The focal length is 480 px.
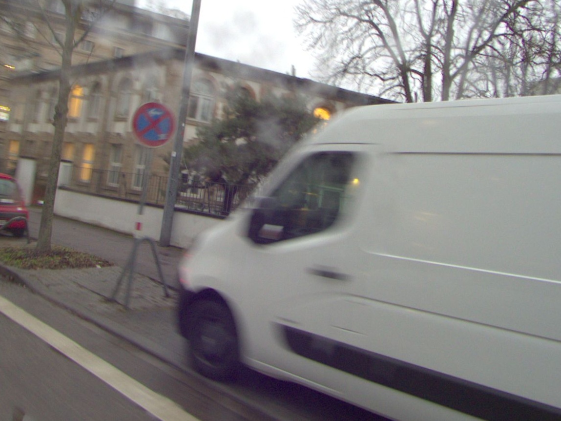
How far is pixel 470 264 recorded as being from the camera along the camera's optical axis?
3038mm

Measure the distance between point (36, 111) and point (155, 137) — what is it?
104 feet

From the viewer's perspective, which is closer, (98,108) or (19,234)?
(19,234)

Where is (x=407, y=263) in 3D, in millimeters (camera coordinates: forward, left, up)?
(3257, -838, -331)

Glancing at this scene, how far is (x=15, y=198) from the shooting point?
11007 mm

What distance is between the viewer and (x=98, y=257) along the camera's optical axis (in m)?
8.90

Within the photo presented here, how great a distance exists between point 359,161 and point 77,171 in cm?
2752

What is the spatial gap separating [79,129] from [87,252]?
68.6ft

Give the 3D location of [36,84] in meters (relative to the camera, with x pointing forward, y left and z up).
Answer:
(32.71, 17.16, 8.56)

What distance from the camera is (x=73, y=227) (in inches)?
554

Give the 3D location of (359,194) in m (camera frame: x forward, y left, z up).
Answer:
(3.51, -0.56, 0.11)

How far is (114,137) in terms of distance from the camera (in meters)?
25.7

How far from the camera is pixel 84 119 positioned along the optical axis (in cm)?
2819

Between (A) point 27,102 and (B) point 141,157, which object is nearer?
(B) point 141,157

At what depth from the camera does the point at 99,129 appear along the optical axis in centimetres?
2692

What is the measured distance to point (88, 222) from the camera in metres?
15.2

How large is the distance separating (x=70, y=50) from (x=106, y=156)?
18.8 metres

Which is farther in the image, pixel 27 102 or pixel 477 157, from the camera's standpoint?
pixel 27 102

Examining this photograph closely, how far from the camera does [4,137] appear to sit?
116 ft

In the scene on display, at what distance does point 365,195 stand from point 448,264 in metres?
0.74

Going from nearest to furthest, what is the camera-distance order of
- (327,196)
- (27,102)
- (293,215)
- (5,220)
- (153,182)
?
1. (327,196)
2. (293,215)
3. (5,220)
4. (153,182)
5. (27,102)

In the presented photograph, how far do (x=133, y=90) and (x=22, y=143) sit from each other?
535 inches

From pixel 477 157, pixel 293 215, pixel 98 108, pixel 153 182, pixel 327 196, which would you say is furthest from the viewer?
pixel 98 108
